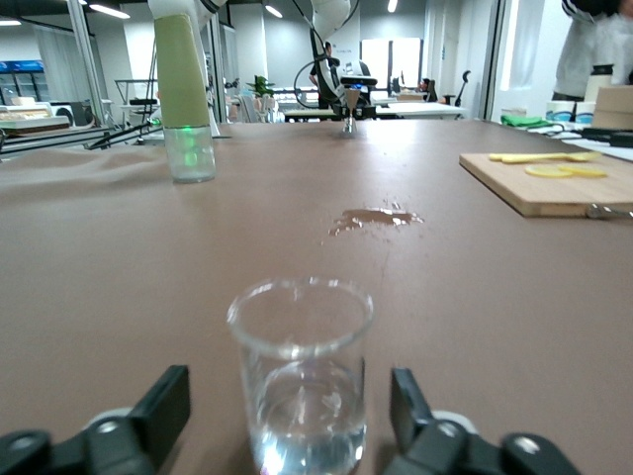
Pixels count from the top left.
For the TCP to reach the cup seen at [300, 331], what translation is needed in the TCP frame, in inches?

right: 0 inches, up: 0 inches and forward: 2 inches

